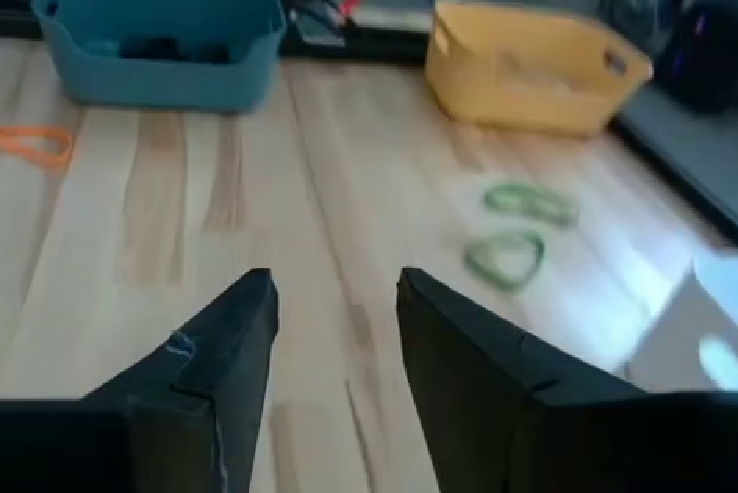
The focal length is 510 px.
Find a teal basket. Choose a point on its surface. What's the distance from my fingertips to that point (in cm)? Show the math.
Where the fingertips would meet: at (346, 293), depth ≈ 10.9 cm
Teal basket: at (166, 32), depth ≈ 52.4 cm
Ahead = object depth − fingertip depth = 52.4 − 10.9 = 41.5 cm
Right of the fingertips ≈ -14.5 cm
Down from the fingertips ≈ -19.9 cm
Straight-line distance = √(ahead² + right² + down²) = √(41.5² + (-14.5)² + (-19.9)²) = 48.3 cm
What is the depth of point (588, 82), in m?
0.56
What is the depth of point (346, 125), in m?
0.48
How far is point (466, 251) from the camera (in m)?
0.37
